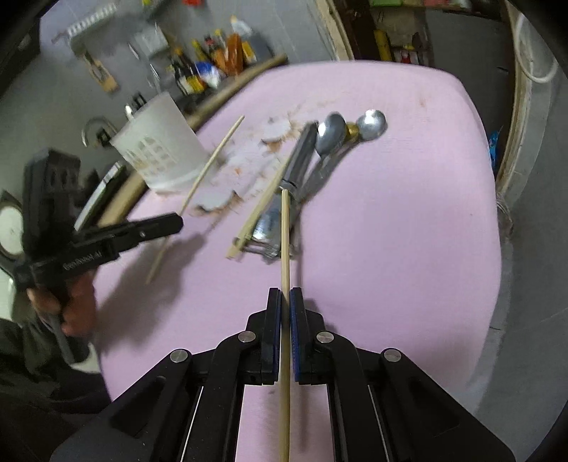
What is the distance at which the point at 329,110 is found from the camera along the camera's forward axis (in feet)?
0.823

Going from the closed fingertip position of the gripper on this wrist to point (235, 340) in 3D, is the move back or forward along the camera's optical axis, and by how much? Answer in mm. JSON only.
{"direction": "back", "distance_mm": 53}

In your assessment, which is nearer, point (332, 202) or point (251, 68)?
point (332, 202)

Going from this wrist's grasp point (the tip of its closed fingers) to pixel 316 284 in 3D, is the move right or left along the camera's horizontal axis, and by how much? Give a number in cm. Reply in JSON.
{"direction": "right", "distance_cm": 2.1}

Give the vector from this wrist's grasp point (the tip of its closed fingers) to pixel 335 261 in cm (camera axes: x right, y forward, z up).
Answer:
(3.4, 1.2, 2.1)

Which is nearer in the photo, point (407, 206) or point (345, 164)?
point (407, 206)

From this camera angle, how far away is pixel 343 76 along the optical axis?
0.299 metres

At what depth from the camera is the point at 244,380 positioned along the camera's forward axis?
0.065 meters

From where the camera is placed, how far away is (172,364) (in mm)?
60

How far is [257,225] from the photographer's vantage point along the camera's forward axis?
18.7cm

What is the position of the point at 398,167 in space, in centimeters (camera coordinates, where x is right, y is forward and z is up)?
(9.8, 15.8, 5.9)

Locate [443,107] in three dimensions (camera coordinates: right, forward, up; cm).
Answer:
(19.5, 17.4, 15.6)

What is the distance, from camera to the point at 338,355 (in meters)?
0.068

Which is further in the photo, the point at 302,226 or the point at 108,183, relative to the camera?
the point at 108,183

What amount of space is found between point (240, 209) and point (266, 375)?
169 millimetres

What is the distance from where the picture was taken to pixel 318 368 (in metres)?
0.068

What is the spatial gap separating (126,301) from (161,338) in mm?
95

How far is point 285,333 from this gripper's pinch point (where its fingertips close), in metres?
0.028

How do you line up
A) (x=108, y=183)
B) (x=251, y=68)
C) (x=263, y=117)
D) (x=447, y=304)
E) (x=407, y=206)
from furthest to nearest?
(x=251, y=68) > (x=108, y=183) > (x=263, y=117) > (x=407, y=206) > (x=447, y=304)

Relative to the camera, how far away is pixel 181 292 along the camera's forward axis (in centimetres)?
18.3

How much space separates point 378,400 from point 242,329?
0.105 m

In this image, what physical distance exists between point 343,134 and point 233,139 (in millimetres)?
189

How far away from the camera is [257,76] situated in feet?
1.986

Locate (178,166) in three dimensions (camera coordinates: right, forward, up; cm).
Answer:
(-13.2, 24.7, 9.0)

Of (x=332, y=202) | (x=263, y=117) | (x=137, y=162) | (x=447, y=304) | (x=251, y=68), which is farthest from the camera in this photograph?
(x=251, y=68)

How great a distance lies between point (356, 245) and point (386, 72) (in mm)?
338

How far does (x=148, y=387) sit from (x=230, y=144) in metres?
0.320
